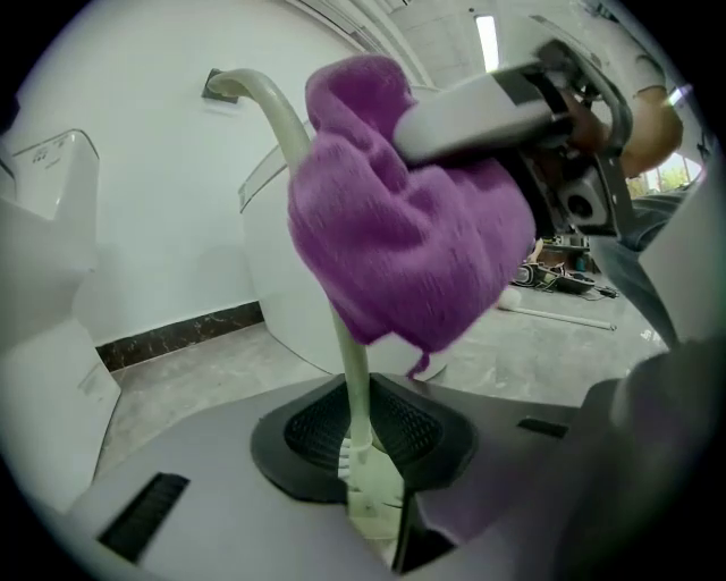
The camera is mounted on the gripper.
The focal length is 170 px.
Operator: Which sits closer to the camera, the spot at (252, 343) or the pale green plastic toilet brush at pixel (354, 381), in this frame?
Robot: The pale green plastic toilet brush at pixel (354, 381)
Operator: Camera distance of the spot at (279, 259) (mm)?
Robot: Approx. 350 millimeters
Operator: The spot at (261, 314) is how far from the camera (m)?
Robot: Approx. 0.683 meters
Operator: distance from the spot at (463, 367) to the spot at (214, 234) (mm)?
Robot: Approx. 886 millimeters
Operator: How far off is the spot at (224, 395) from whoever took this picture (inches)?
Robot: Approx. 10.5 inches
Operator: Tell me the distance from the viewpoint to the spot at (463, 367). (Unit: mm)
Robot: Approx. 319 millimeters
